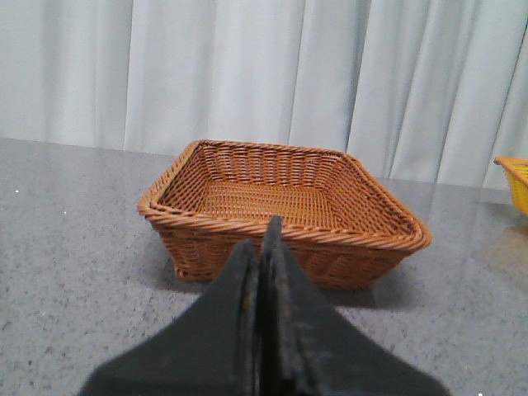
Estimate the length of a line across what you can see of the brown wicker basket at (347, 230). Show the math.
Real span ~ 24.0 cm
Edges: (138, 206), (421, 222)
Apparent span = sqrt((421 - 138)**2 + (222 - 206)**2) = 283 px
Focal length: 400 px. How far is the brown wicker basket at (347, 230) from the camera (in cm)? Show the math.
Distance from the camera = focal length * real span / apparent span = 400 * 24.0 / 283 = 33.9 cm
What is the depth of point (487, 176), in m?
0.82
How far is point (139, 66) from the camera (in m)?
0.74
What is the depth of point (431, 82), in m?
0.77
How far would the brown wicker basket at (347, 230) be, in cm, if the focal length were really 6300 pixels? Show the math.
Distance from the camera = focal length * real span / apparent span = 6300 * 24.0 / 283 = 534.3 cm
